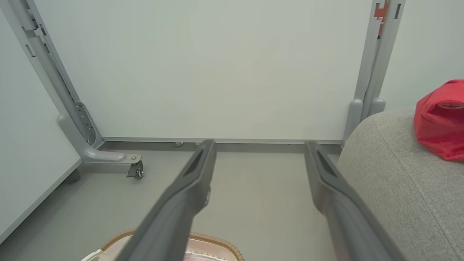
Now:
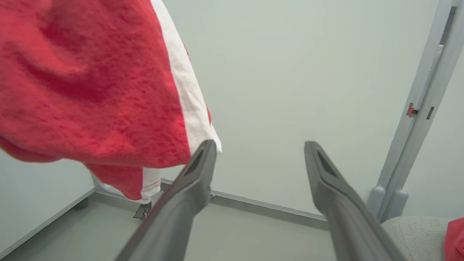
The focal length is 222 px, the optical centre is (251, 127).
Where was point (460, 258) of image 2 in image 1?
[426, 124]
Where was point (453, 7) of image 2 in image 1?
out of view
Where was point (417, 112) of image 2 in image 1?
[385, 12]
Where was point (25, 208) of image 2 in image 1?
[12, 189]
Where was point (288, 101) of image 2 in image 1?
[252, 27]
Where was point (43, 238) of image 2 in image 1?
[43, 215]
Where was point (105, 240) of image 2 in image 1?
[105, 204]
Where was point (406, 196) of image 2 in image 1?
[383, 103]
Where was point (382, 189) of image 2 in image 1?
[360, 101]
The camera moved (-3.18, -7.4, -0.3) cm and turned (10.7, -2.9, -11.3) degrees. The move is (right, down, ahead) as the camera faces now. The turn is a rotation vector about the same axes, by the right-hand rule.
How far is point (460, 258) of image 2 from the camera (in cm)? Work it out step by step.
Same point in image 1: (426, 124)
Lens distortion: too large to triangulate
Depth ≈ 26.9 cm
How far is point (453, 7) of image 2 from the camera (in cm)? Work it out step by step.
Same point in image 1: out of view, so can't triangulate
Depth ≈ 49.7 cm
